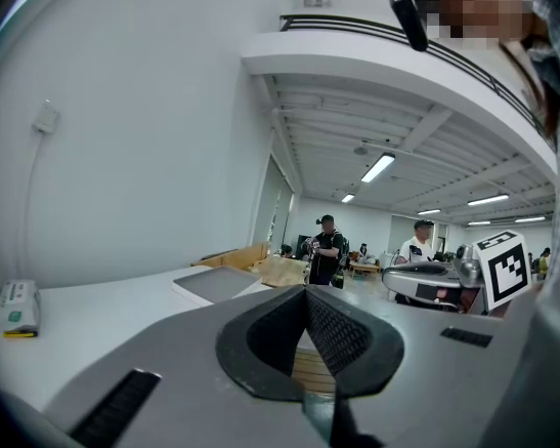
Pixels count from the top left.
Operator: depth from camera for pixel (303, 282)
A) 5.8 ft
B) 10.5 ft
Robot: A) 5.8 ft
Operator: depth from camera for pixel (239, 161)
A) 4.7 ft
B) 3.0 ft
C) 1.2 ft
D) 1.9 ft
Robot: A) 4.7 ft
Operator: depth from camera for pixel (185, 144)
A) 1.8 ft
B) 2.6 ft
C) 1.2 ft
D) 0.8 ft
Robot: B) 2.6 ft
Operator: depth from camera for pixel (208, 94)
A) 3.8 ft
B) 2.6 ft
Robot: B) 2.6 ft
